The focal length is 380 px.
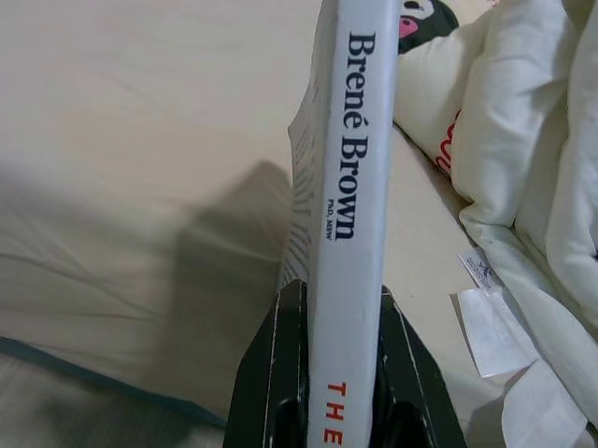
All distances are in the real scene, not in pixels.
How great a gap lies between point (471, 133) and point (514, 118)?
0.114 feet

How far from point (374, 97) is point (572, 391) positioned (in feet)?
0.926

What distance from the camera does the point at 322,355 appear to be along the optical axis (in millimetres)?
67

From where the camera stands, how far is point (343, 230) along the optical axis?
6.9 cm

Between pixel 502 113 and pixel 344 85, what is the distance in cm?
31.0

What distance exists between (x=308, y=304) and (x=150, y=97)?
19.8 centimetres

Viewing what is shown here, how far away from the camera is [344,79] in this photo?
6.4 centimetres

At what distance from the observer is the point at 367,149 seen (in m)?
0.066

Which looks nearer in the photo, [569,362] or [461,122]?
[569,362]

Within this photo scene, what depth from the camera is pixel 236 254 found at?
0.749 ft

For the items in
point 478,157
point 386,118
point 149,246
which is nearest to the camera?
point 386,118

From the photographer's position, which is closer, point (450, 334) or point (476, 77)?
point (450, 334)

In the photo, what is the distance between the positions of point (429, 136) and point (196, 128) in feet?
0.661

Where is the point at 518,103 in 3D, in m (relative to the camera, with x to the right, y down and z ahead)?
(0.182, -0.101, 0.314)

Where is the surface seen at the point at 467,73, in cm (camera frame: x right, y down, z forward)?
(16.2, -14.6, 36.5)

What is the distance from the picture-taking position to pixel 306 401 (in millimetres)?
68

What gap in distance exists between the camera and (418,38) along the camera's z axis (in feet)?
1.377

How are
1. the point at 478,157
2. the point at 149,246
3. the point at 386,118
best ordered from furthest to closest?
the point at 478,157, the point at 149,246, the point at 386,118

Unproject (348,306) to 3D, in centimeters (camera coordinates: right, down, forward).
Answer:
(0.8, 1.5, 6.7)

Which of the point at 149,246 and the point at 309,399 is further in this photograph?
the point at 149,246

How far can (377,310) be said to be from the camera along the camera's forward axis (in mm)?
68

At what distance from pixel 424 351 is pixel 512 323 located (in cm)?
23.5

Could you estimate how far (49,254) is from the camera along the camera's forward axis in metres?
0.241
